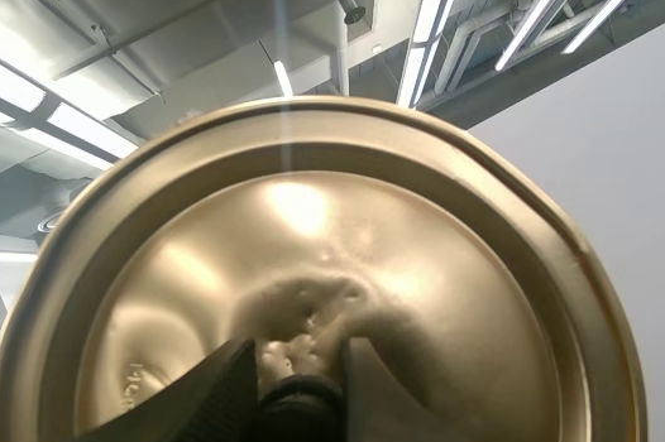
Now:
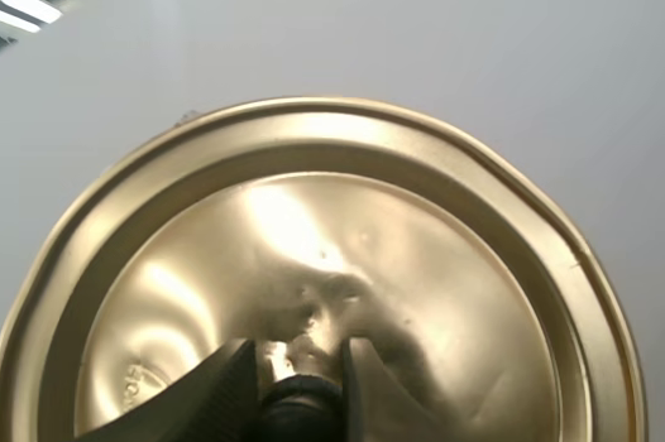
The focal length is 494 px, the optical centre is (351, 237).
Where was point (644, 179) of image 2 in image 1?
out of view
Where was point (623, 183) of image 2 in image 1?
out of view
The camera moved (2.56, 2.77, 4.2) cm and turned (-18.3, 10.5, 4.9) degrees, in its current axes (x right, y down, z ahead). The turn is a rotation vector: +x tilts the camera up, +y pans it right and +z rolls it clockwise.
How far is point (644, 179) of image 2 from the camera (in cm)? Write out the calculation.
In image 1: out of view, so can't triangulate
Depth ≈ 51.9 cm
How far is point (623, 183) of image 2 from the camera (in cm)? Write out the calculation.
In image 1: out of view, so can't triangulate
Depth ≈ 51.9 cm
